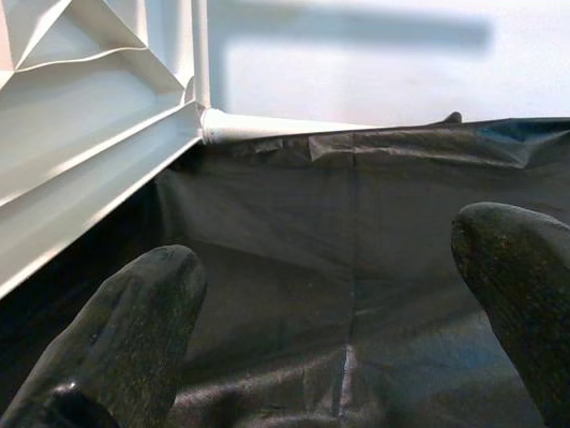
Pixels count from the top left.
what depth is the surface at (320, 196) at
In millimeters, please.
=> 406 millimeters.
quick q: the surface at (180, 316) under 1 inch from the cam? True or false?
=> False.
